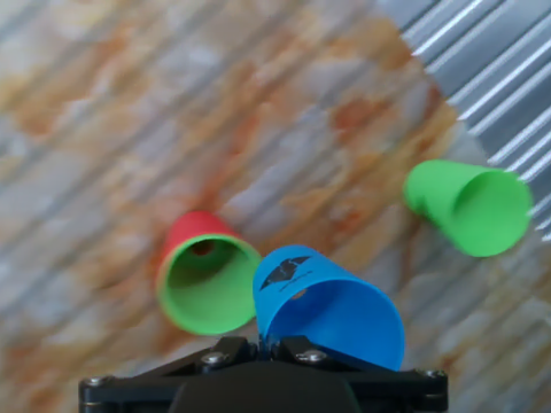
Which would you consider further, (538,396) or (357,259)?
(538,396)

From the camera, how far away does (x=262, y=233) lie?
1.563ft

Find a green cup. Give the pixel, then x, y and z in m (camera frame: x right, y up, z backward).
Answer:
(204, 281), at (-0.060, -0.064, -0.440)

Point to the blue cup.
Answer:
[327,312]

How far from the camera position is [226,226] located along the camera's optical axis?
43.8cm

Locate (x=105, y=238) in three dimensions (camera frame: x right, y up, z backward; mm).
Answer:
(-145, -27, -442)

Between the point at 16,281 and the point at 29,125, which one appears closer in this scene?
the point at 29,125

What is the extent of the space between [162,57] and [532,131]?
36.5 cm

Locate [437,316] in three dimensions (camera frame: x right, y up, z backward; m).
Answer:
(0.171, -0.115, -0.549)

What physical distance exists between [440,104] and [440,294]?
19.5cm

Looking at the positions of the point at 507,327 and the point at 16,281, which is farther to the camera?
the point at 507,327

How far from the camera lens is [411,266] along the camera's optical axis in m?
0.525

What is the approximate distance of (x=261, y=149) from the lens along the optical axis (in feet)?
1.491

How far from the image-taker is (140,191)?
43.9 centimetres

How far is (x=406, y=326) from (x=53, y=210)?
14.22 inches

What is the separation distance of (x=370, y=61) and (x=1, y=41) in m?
0.295

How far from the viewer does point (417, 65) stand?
470 millimetres

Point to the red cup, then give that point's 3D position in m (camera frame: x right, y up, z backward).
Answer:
(188, 230), at (-0.065, -0.018, -0.390)

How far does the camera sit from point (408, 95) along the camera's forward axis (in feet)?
1.558

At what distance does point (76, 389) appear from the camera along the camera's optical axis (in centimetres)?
47.4
